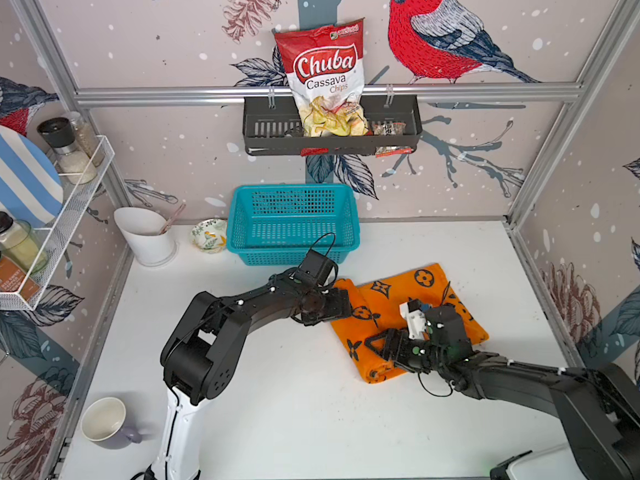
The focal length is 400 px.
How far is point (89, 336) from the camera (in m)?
1.042
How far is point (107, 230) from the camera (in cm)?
113.9
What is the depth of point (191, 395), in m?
0.556
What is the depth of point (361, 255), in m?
1.132
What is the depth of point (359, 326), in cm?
94.0
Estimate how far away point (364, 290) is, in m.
1.024
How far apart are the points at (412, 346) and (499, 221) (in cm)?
64.6
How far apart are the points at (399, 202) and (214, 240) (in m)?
0.578
